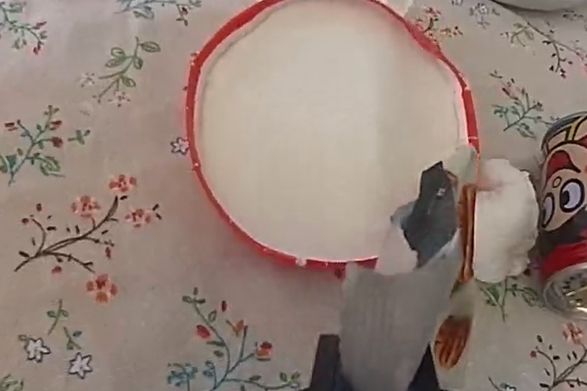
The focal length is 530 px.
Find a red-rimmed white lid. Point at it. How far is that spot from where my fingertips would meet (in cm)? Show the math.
Where the fingertips would meet: pixel (371, 358), depth ≈ 13.1 cm
Red-rimmed white lid: pixel (320, 103), depth ≈ 21.0 cm
Ahead = object depth - fingertip depth = 21.0 - 13.1 = 7.9 cm
Right of the fingertips ≈ -2.1 cm
Down from the fingertips ≈ -8.2 cm
Straight-line distance = √(ahead² + right² + down²) = √(7.9² + (-2.1)² + (-8.2)²) = 11.6 cm
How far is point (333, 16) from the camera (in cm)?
20.8
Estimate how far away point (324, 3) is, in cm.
20.7
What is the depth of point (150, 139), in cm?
21.0
